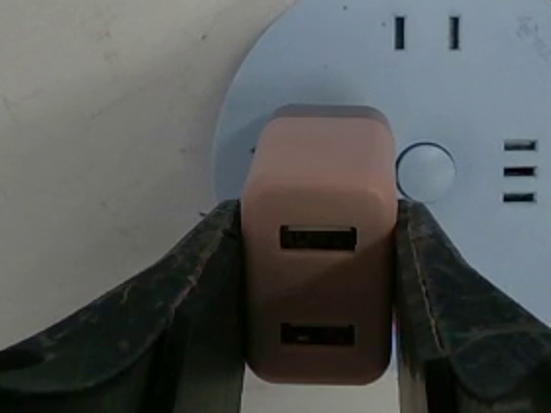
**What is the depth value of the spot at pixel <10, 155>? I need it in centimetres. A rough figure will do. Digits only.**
21

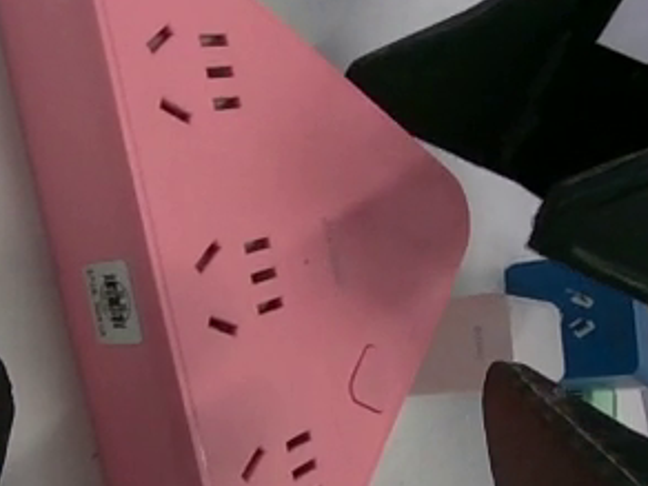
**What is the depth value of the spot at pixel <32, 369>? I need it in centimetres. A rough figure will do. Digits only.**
16

